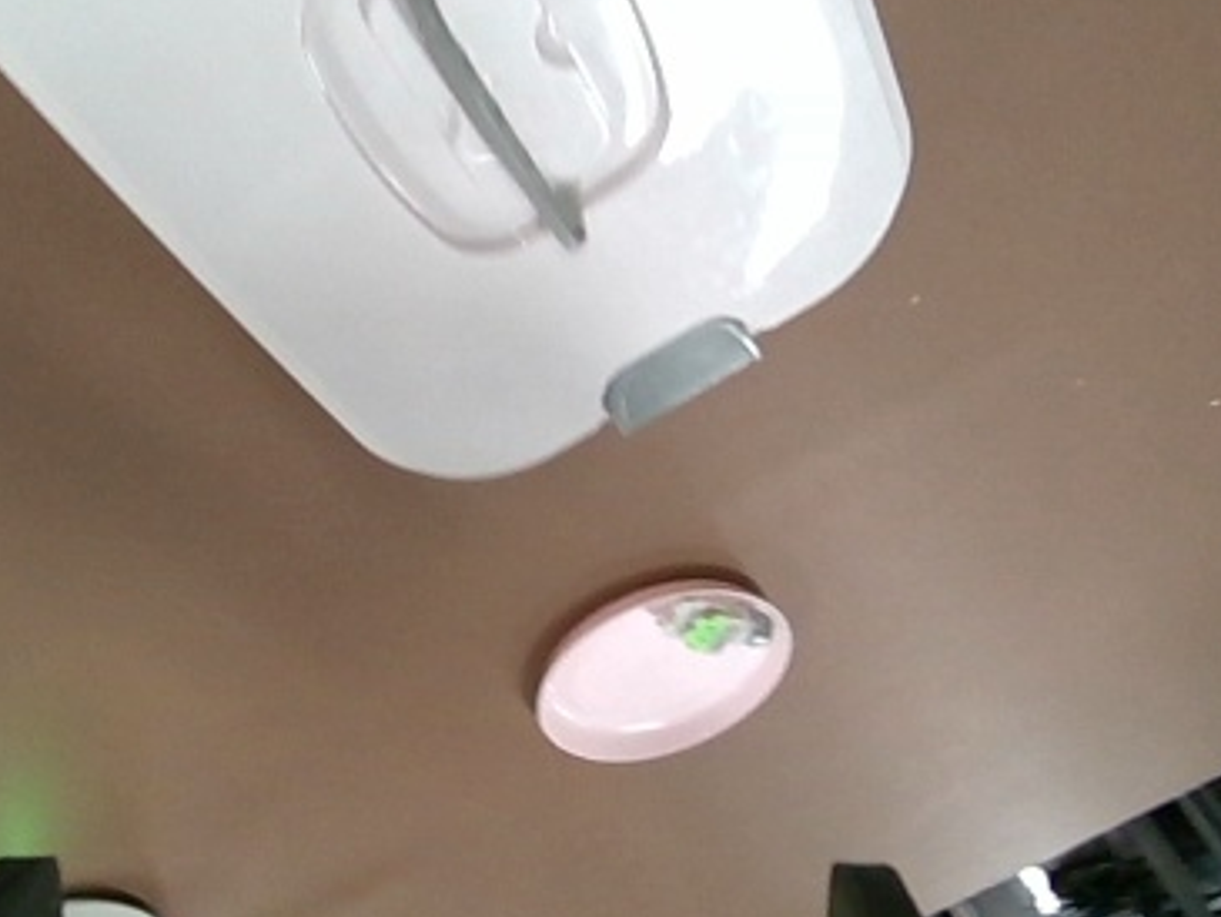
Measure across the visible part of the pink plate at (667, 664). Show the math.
Real span ~ 18.1 cm
Opposite edges: (545, 728), (779, 611)
Span in the image = sqrt((779 - 545)**2 + (728 - 611)**2) = 262 px
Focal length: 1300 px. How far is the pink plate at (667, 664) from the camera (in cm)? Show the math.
Depth = focal length * real span / span in the image = 1300 * 18.1 / 262 = 89.8 cm
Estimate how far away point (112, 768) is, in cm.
82.8
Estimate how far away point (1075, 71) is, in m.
0.658
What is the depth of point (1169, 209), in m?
0.742
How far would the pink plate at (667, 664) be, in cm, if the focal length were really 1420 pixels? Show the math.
Depth = focal length * real span / span in the image = 1420 * 18.1 / 262 = 98.1 cm
